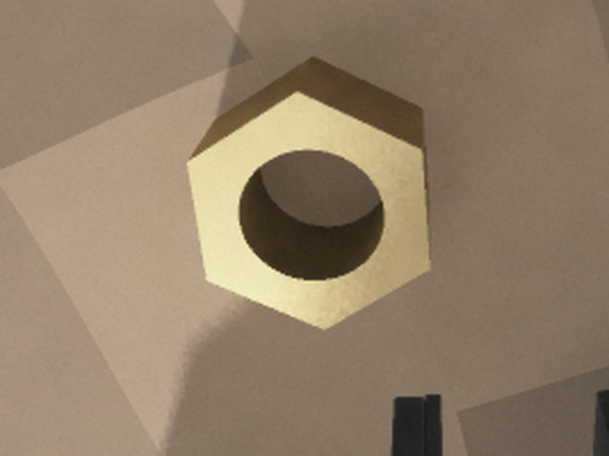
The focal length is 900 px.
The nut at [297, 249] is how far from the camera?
6.6 in

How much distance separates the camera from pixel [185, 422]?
8.0 in

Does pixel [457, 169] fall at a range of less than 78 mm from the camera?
nope

